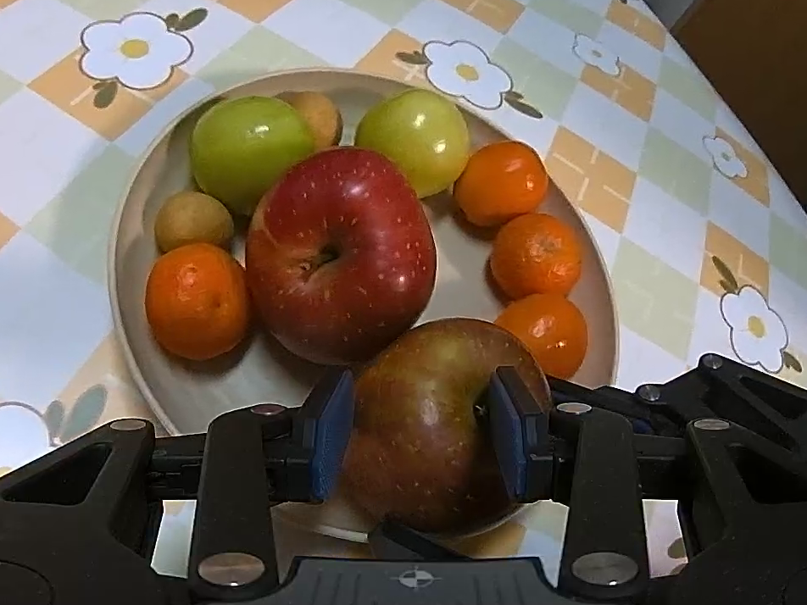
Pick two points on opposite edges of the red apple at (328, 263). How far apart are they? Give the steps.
Actual span: about 6.0 cm
Edges: (258, 313), (418, 201)
Apparent span = sqrt((418 - 258)^2 + (313 - 201)^2) = 195 px
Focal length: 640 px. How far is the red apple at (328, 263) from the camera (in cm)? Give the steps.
Distance = focal length * actual span / apparent span = 640 * 6.0 / 195 = 19.7 cm
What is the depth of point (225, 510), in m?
0.072
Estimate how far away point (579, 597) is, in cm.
5.7
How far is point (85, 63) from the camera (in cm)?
25.7
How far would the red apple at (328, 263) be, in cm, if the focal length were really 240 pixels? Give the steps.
Distance = focal length * actual span / apparent span = 240 * 6.0 / 195 = 7.4 cm
